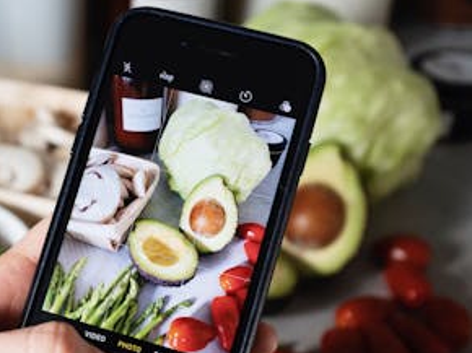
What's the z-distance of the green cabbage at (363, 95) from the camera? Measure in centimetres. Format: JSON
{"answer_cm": 95.5}
